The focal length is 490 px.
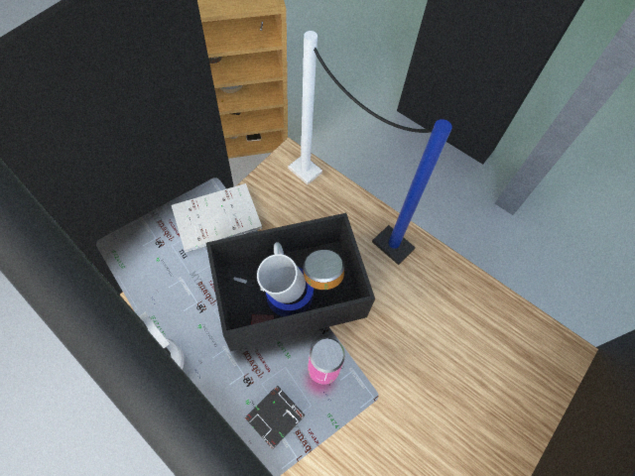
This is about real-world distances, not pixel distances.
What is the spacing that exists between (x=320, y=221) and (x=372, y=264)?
17.9 centimetres

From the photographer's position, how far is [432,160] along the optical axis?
2.696ft

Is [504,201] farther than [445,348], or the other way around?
[504,201]

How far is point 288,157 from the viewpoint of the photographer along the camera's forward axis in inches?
49.20

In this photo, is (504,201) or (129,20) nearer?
(129,20)

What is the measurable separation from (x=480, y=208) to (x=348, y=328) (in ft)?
4.436

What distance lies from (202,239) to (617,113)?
2334 millimetres

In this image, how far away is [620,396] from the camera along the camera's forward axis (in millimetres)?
829

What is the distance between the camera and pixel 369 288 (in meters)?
0.967

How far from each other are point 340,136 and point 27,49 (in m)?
1.600

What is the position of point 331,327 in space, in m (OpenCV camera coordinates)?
(0.031, 0.193, 1.053)

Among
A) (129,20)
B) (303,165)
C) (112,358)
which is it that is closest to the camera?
(112,358)

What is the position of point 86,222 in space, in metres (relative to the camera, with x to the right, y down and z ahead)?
(-0.603, -0.040, 1.277)

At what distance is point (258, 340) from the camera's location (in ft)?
3.283

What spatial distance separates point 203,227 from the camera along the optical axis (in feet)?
3.716

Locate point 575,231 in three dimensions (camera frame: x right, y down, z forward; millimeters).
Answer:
(1140, -28, 2155)

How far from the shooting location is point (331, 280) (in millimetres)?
977

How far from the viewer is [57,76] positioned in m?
0.951

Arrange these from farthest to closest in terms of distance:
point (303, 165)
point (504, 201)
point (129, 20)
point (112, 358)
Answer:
point (504, 201), point (303, 165), point (129, 20), point (112, 358)

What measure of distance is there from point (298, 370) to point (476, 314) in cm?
41.2

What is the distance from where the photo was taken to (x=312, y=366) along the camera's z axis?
91.2cm

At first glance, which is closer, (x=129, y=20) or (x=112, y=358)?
(x=112, y=358)

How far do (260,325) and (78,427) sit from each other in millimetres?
1176
